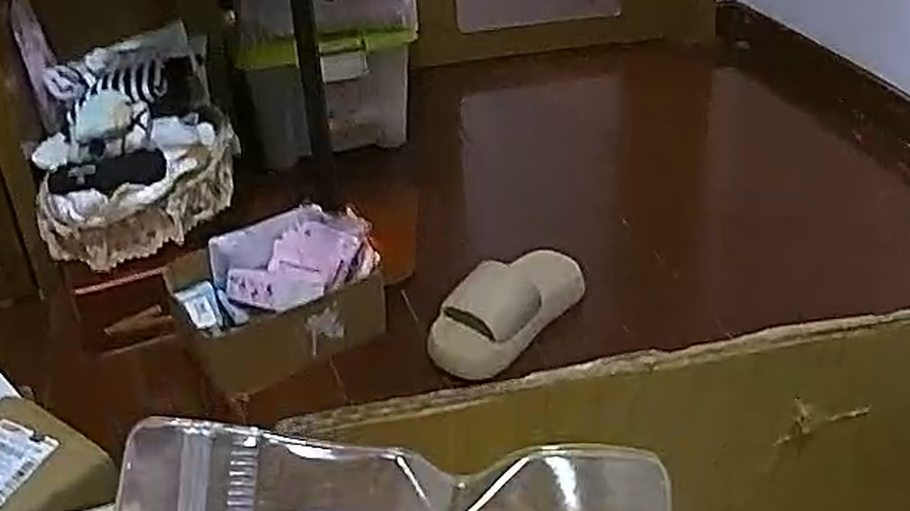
Report the depth value at the open cardboard box at pixel (x=681, y=418). [centimeters]
Answer: 21.2
Grasp planning: width of the slipper (centimeters)?
Answer: 11.5
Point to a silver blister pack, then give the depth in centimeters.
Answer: No silver blister pack in this image.
